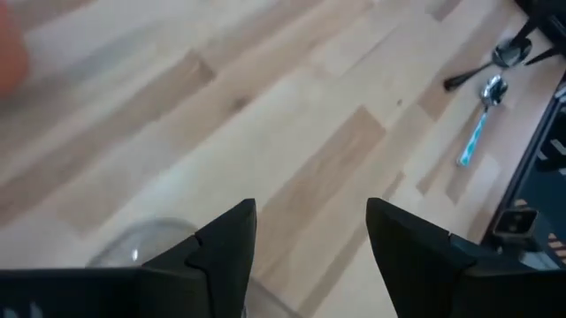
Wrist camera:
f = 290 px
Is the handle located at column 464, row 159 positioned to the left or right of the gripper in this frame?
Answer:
Right.
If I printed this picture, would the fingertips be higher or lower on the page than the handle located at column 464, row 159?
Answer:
Lower.
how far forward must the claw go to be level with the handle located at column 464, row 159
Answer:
27.3cm.
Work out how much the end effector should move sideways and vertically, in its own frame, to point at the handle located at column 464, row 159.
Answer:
23.5cm to the right; 7.5cm down.
